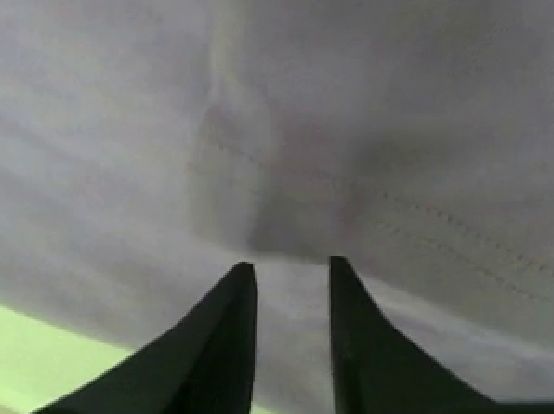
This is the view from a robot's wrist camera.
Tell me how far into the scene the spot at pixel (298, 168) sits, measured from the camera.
16.0 cm.

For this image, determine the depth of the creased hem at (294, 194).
16.3 cm.

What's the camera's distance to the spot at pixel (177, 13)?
15.9 cm.

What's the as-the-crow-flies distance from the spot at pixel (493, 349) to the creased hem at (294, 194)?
5.6 cm.

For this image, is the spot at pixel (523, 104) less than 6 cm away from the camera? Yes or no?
No.

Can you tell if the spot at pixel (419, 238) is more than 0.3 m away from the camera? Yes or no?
No.

